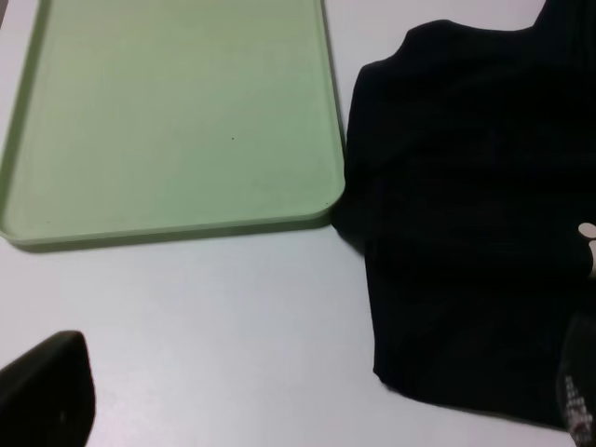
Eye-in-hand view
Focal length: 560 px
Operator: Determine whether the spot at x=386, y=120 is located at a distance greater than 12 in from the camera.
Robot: yes
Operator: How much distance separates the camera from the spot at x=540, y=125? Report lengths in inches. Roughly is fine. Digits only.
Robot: 17
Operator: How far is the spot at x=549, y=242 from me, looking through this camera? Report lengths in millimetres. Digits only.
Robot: 374
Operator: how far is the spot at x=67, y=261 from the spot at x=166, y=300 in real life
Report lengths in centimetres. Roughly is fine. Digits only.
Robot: 8
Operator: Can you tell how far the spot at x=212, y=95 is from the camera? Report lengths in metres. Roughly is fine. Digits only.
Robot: 0.48
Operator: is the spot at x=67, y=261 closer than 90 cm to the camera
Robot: yes
